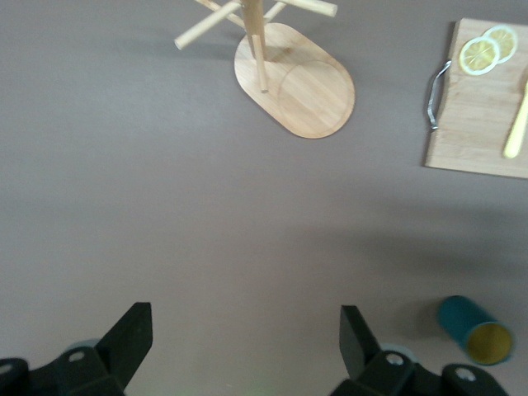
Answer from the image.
the teal cup width:
7 cm
the teal cup camera distance:
57 cm
